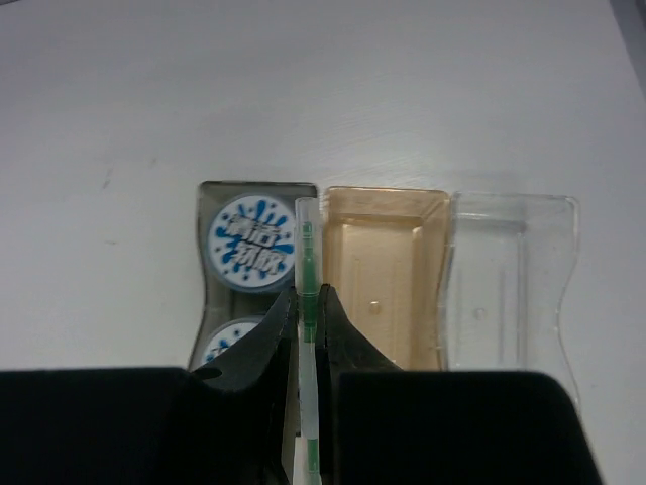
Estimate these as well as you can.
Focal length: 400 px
1. Range to point (73, 86) in inches? No need to be exact. Just the number.
13
2. Depth of point (520, 181) from the viewer in inches? No need to be exact. Just the number.
12
3. What depth does the camera see point (97, 302) at in inches? No need to be exact. Just the number.
13
4. camera to point (505, 315) distance pls
Give it in inches. No need to be exact. Just the number.
12
5. Point (505, 315) and point (604, 313): distance in inches? No need to be exact. Just the number.
3
6. How far back from the lens is point (604, 313) in inches? No need to be exact. Just the number.
12
7. Estimate, in the real 3D scene, the distance from point (186, 332) to point (97, 302). Give it in inches. No need to be exact. Just the number.
3
